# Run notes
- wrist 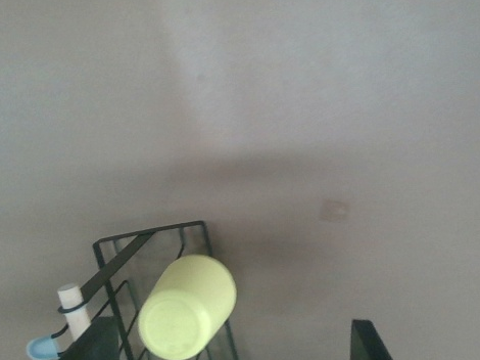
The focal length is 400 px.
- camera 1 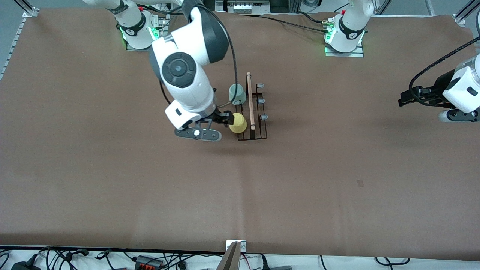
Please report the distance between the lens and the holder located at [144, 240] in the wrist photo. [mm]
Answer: 417
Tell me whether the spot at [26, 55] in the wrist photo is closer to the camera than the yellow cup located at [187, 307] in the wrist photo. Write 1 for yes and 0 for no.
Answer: 0
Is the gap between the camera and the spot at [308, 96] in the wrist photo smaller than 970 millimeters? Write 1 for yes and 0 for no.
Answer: 1
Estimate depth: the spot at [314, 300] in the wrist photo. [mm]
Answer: 451
